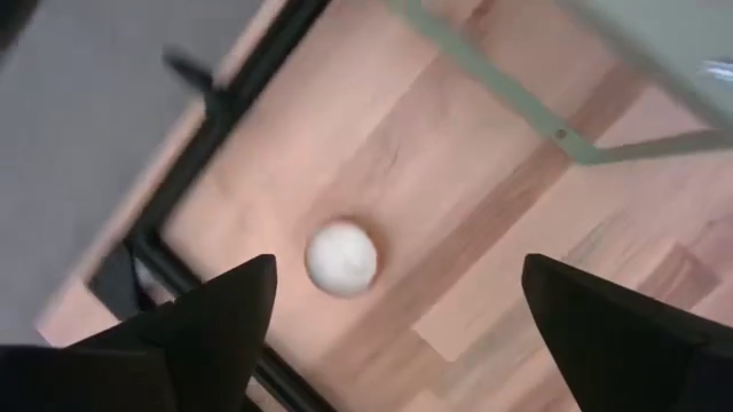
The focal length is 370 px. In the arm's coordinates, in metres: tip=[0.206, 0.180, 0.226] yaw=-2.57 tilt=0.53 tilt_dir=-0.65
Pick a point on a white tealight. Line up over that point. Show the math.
White tealight: at (341, 256)
Spot straight below the gripper: (431, 267)
Offset right in the image ≈ -0.065 m
Offset up in the image ≈ 0.008 m
Image right, in the arm's axes = (cos(yaw), sin(yaw)) = (cos(-2.57), sin(-2.57)) = (-0.841, -0.541)
Image up, in the arm's axes = (-sin(yaw), cos(yaw)) = (0.541, -0.841)
Move = offset right × image right + offset up × image up = -0.065 × (-0.841, -0.541) + 0.008 × (0.541, -0.841) = (0.059, 0.028) m
Goal = tip + move = (0.206, 0.180) + (0.059, 0.028) = (0.265, 0.208) m
Distance to move = √(0.059² + 0.028²) = 0.065 m
Lined up to begin with (within 0.02 m)? 0.065 ≥ 0.02, so no
